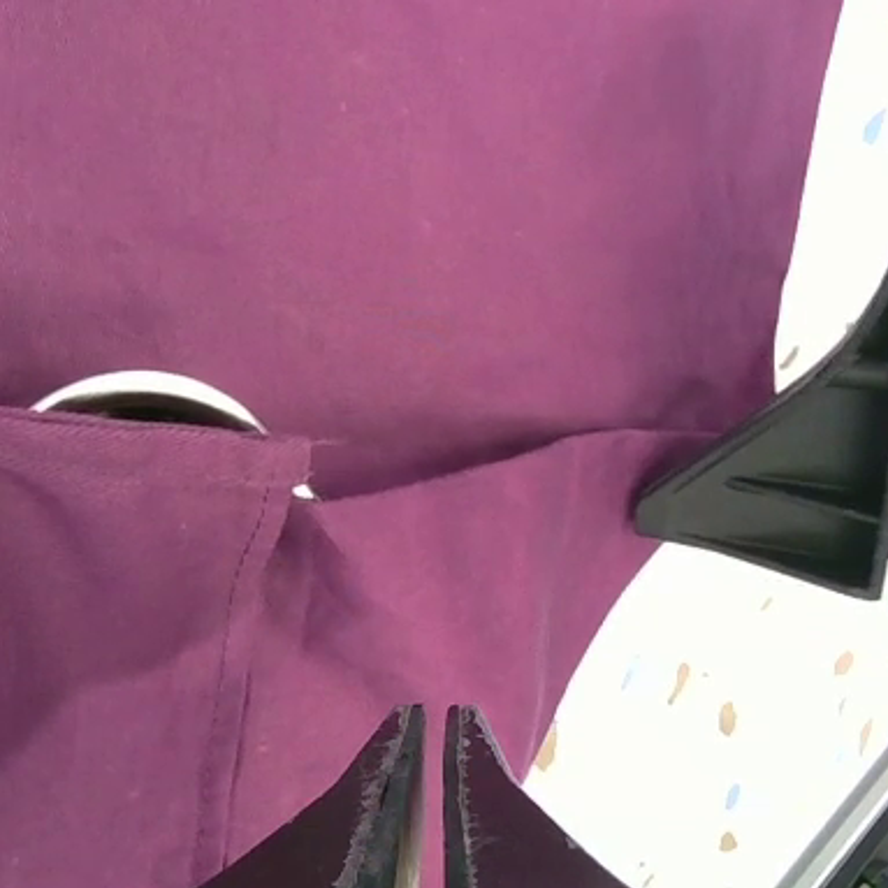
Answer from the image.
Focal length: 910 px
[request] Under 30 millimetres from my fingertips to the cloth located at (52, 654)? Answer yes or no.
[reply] No.
